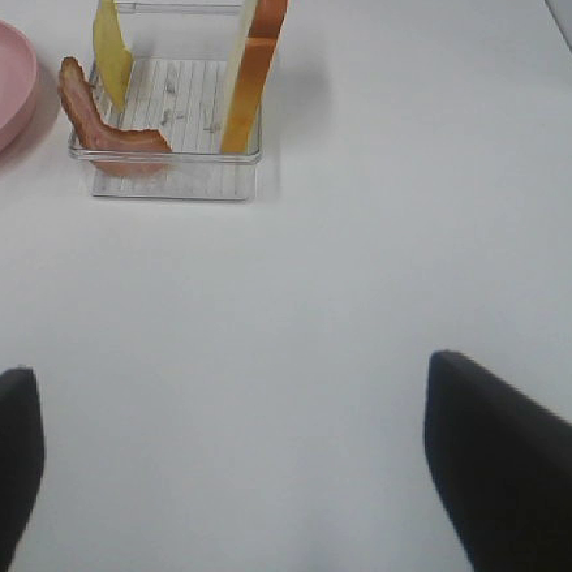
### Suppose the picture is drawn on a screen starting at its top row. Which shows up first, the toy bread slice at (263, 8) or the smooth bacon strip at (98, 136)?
the toy bread slice

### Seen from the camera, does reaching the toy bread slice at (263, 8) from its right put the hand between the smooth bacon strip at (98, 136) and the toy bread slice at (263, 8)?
no

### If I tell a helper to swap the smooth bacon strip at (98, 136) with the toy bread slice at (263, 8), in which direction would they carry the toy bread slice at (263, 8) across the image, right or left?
left

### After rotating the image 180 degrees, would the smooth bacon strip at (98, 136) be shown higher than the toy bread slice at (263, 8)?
yes

